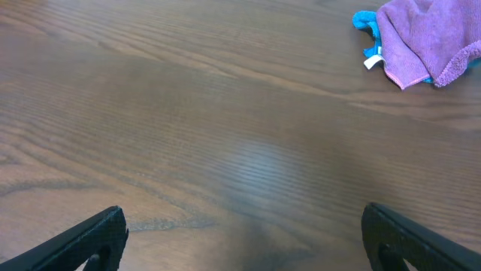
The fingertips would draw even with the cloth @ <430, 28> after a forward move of 27.1 centimetres.
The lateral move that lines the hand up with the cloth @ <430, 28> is 24.7 centimetres right.
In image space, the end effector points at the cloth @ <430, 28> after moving up.
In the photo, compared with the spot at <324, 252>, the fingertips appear higher.
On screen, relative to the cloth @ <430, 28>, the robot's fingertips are lower.
